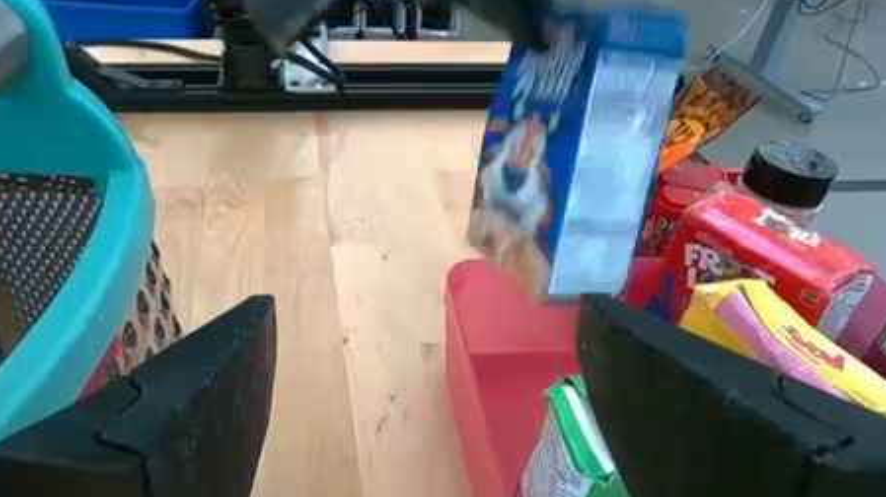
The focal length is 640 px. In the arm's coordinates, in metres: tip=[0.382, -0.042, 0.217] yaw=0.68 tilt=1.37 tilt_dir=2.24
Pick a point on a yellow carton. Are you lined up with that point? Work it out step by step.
Yellow carton: at (738, 314)
Spot straight below the gripper: below the image
Gap right in the image ≈ 0.136 m
Gap up in the image ≈ 0.102 m
Image right, in the arm's axes = (cos(yaw), sin(yaw)) = (cos(0.68), sin(0.68)) = (0.778, 0.629)
Image up, in the arm's axes = (-sin(yaw), cos(yaw)) = (-0.629, 0.778)
Move = gap right * image right + gap up * image up = 0.136 * (0.778, 0.629) + 0.102 * (-0.629, 0.778) = (0.042, 0.165) m
Target = tip + move = (0.382, -0.042) + (0.042, 0.165) = (0.424, 0.123) m
Distance to move = sqrt(0.042^2 + 0.165^2) = 0.170 m
Lined up (within 0.02 m)? 0.170 >= 0.02, so no
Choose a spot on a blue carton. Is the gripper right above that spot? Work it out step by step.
Blue carton: at (585, 95)
Spot straight below the gripper: below the image
Gap right in the image ≈ 0.072 m
Gap up in the image ≈ 0.142 m
Image right, in the arm's axes = (cos(yaw), sin(yaw)) = (cos(0.68), sin(0.68)) = (0.778, 0.629)
Image up, in the arm's axes = (-sin(yaw), cos(yaw)) = (-0.629, 0.778)
Move = gap right * image right + gap up * image up = 0.072 * (0.778, 0.629) + 0.142 * (-0.629, 0.778) = (-0.033, 0.156) m
Target = tip + move = (0.382, -0.042) + (-0.033, 0.156) = (0.349, 0.114) m
Distance to move = sqrt((-0.033)^2 + 0.156^2) = 0.159 m
Lined up (within 0.02 m)? 0.159 >= 0.02, so no
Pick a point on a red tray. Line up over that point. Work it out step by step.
Red tray: at (510, 334)
Spot straight below the gripper: below the image
Gap right in the image ≈ 0.084 m
Gap up in the image ≈ 0.199 m
Image right, in the arm's axes = (cos(yaw), sin(yaw)) = (cos(0.68), sin(0.68)) = (0.778, 0.629)
Image up, in the arm's axes = (-sin(yaw), cos(yaw)) = (-0.629, 0.778)
Move = gap right * image right + gap up * image up = 0.084 * (0.778, 0.629) + 0.199 * (-0.629, 0.778) = (-0.060, 0.208) m
Target = tip + move = (0.382, -0.042) + (-0.060, 0.208) = (0.322, 0.166) m
Distance to move = sqrt((-0.060)^2 + 0.208^2) = 0.216 m
Lined up already (within 0.02 m)? 0.216 >= 0.02, so no
